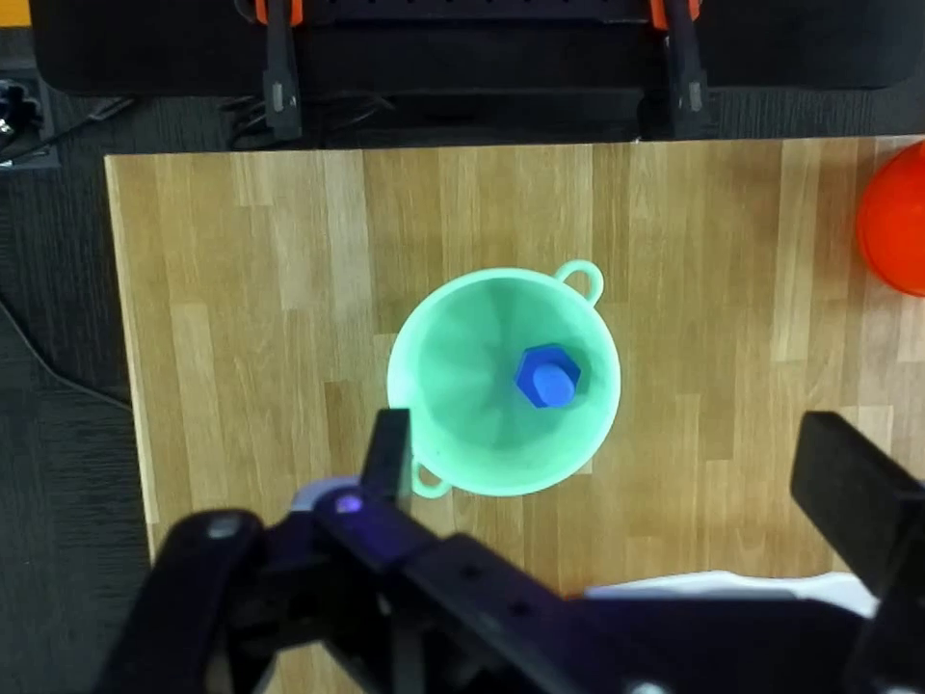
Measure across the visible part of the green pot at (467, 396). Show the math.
Real size ~ 15.7 cm
Edges: (387, 394), (619, 370)
Apparent size = sqrt((619 - 387)**2 + (394 - 370)**2) = 233 px
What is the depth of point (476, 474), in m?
0.51
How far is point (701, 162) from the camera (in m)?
0.50
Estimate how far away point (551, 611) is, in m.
0.08
